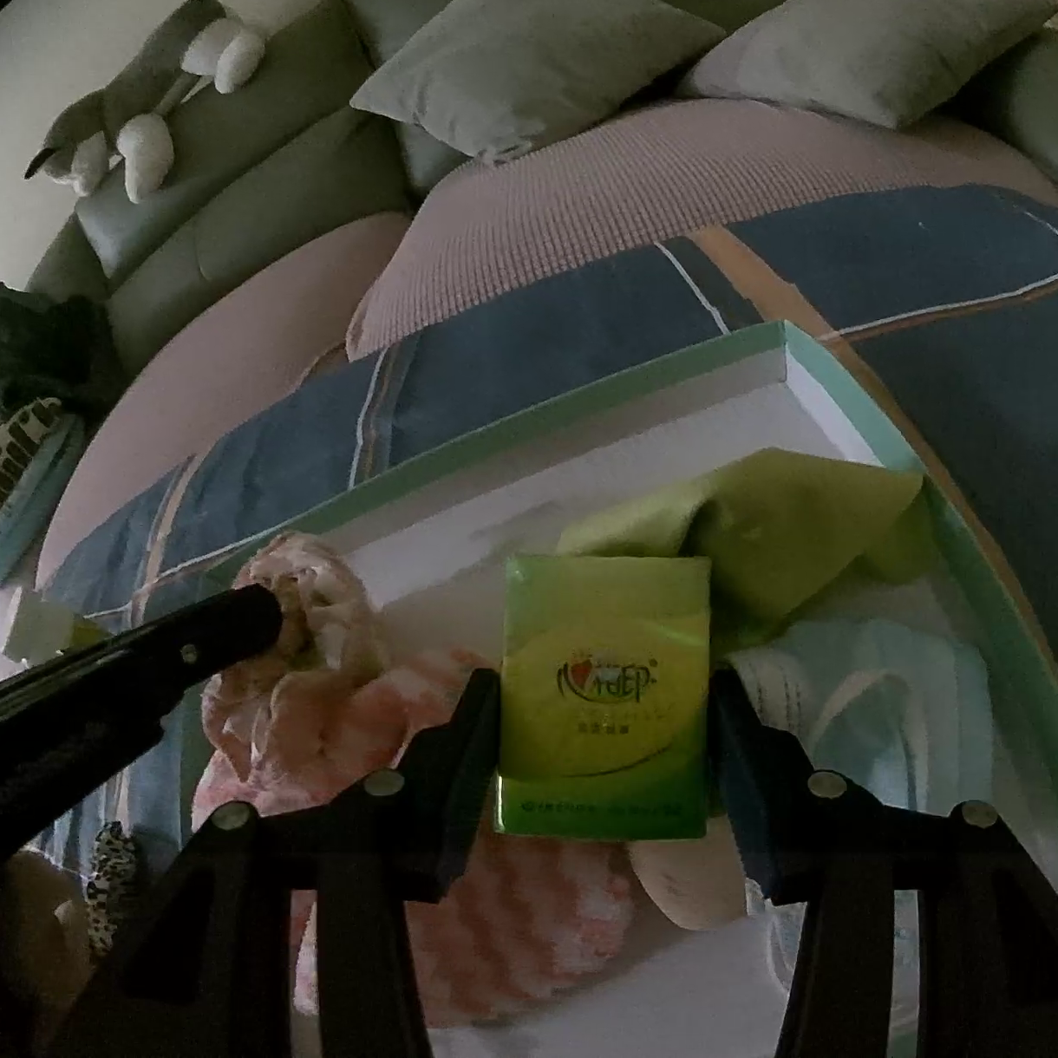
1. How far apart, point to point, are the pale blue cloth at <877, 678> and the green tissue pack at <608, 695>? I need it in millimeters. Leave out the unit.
61
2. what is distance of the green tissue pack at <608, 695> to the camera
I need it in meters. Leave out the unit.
0.108
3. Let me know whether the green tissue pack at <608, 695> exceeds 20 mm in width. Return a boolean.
True
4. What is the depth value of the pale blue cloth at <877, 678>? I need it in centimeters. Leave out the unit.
10.7
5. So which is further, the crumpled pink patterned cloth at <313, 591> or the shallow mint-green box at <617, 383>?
shallow mint-green box
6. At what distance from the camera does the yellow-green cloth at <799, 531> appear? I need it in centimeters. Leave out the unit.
12.3
